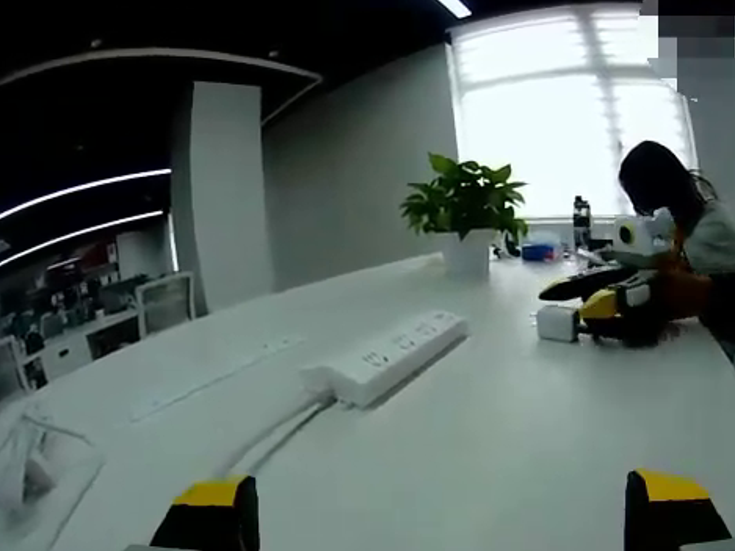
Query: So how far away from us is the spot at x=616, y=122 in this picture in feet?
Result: 5.2
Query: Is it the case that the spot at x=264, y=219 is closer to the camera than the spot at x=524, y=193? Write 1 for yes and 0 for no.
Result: 0
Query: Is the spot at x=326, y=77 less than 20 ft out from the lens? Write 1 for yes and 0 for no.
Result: 1
